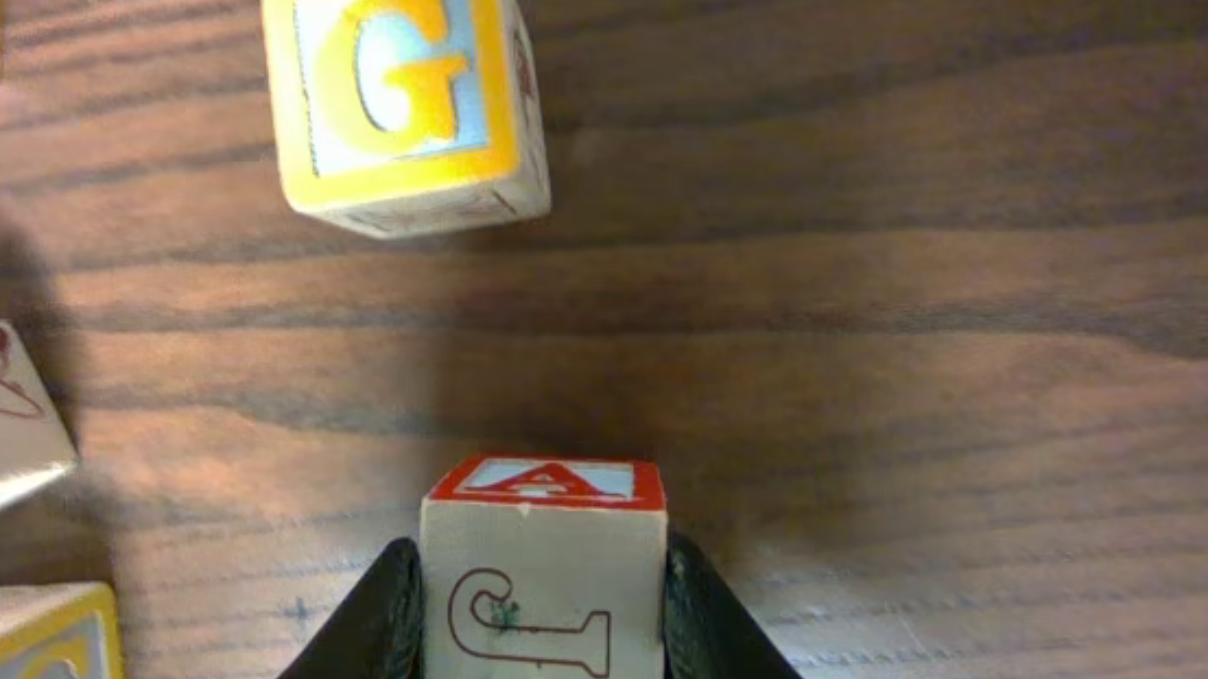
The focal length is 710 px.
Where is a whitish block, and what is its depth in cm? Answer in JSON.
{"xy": [542, 542], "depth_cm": 8.3}
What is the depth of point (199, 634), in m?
0.12
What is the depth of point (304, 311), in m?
0.12
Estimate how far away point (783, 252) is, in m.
0.11
